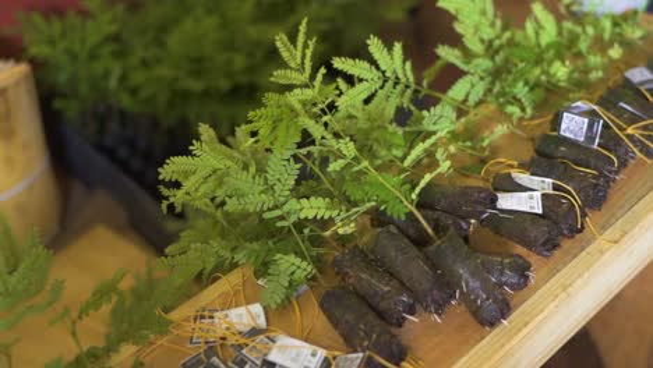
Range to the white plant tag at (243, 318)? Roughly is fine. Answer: approx. 111 centimetres
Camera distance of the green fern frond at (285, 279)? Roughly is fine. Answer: approx. 111 centimetres
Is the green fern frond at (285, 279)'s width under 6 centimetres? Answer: yep
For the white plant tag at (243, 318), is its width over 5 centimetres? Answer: nope
